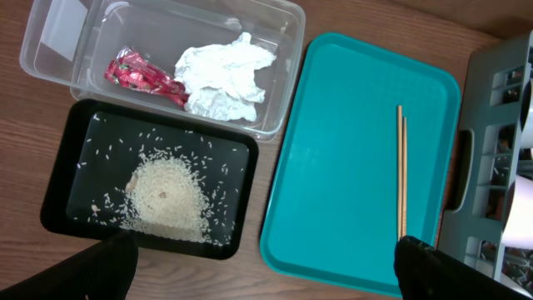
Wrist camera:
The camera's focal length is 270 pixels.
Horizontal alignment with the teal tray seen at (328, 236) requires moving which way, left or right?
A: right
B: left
A
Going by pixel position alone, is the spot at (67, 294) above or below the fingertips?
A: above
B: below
B
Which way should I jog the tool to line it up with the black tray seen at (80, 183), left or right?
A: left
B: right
A
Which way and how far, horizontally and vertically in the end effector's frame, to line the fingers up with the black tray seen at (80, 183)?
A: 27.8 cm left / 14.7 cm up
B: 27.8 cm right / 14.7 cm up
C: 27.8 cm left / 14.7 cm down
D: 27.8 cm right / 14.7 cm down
C
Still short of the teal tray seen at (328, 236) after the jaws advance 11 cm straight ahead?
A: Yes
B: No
A
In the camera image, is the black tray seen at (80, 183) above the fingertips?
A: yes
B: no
A
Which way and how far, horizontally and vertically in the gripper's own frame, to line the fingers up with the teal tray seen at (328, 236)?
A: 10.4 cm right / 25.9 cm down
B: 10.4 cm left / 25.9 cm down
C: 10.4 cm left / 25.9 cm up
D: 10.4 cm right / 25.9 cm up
A
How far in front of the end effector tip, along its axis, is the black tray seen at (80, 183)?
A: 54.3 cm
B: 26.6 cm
B
